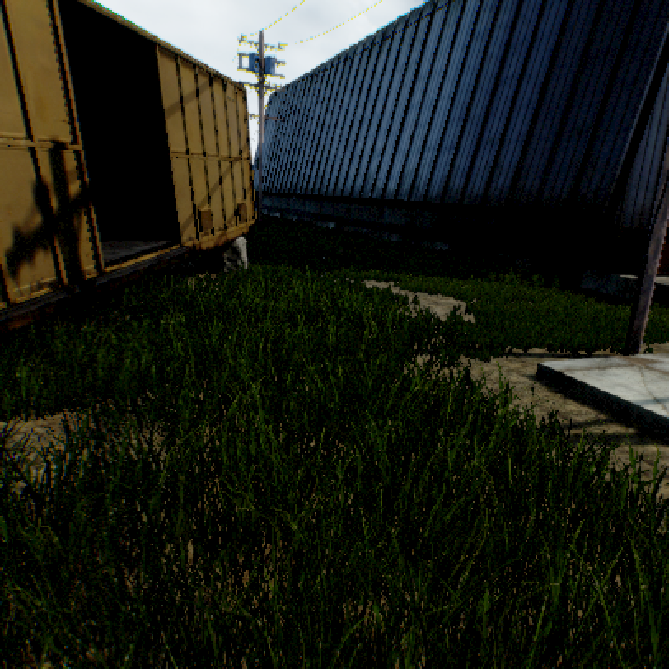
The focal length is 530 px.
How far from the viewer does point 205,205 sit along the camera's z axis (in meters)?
10.9

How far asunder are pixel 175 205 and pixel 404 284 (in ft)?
17.3

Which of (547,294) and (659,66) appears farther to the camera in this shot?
(659,66)

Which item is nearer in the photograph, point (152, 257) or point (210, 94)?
point (152, 257)

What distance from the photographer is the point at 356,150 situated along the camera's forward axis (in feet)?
102

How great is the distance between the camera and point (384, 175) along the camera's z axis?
88.7ft

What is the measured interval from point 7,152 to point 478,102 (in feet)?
60.9

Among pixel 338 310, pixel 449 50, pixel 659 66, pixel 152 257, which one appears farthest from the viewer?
pixel 449 50

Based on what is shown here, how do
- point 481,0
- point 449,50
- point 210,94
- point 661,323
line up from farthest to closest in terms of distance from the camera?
point 449,50 → point 481,0 → point 210,94 → point 661,323

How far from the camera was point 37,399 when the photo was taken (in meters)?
4.54

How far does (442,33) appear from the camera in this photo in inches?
952

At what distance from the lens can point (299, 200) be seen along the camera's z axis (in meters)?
40.1

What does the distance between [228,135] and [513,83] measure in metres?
11.6

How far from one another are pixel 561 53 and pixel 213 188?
1249cm

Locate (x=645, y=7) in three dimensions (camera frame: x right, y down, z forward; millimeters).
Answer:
(8479, -8879, 13656)

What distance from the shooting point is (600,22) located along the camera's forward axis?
1510 centimetres

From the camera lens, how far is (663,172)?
673 cm

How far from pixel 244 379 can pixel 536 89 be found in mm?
16791

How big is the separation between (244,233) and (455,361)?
8.27 meters

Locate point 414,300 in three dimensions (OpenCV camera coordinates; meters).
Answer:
(1.57, -0.63, 9.85)

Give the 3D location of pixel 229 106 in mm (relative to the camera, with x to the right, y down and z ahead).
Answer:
(-2219, -5100, 12570)

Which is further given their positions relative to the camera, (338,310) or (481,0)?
(481,0)

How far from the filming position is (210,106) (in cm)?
1129
